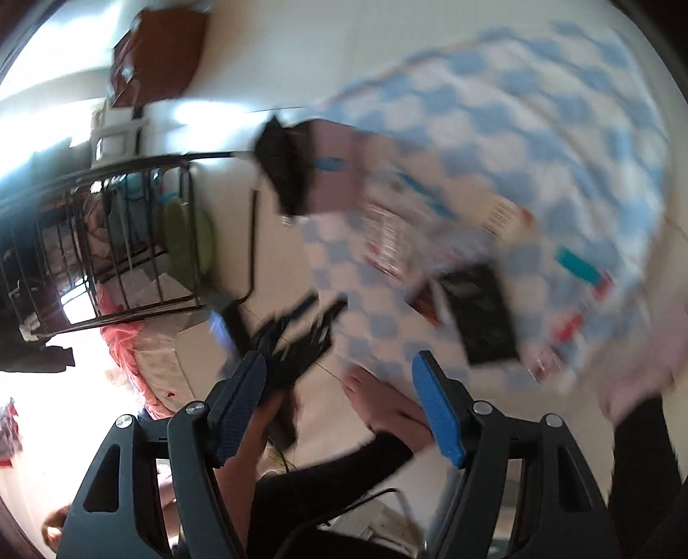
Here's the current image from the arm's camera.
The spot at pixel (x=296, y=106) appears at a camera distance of 47.5 cm.
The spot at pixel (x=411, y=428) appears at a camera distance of 46.4 cm.
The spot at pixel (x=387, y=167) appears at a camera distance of 40.1 cm.
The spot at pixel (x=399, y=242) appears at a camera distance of 43.3 cm.
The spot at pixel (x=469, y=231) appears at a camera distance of 35.1 cm.
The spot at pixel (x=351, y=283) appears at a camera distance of 52.8 cm.
